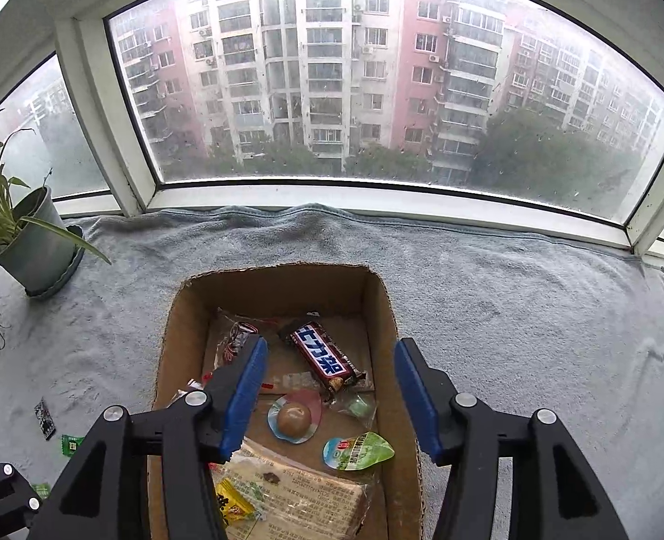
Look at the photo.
larger camera distance point (411, 395) or point (404, 267):
point (404, 267)
point (263, 488) depth (from camera):
14.8 cm
sensor-to-point (453, 150) distance:
32.2 cm
sensor-to-point (132, 228) distance:
36.2 cm
nearer item, point (217, 41) vs point (271, 139):
point (217, 41)
d(point (411, 395), point (404, 267)):
24.1 cm
